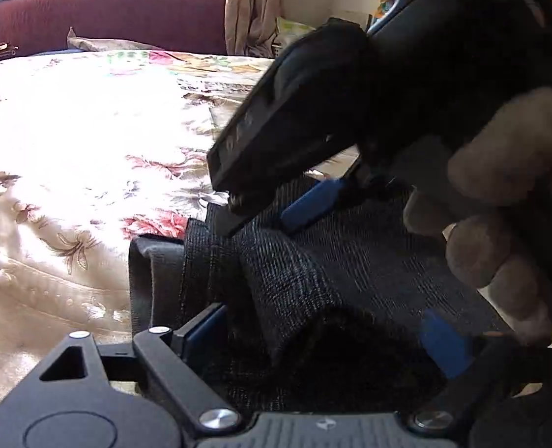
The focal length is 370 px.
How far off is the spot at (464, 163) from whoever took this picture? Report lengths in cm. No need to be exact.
approximately 9 centimetres
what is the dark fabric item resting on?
it's on a pale, shiny cover with a flower pattern.
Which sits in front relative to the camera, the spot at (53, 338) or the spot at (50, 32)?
the spot at (53, 338)
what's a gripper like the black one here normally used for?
grabbing and holding things
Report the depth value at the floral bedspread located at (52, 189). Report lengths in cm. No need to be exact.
approximately 33 centimetres
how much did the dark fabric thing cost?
can't tell from the photo
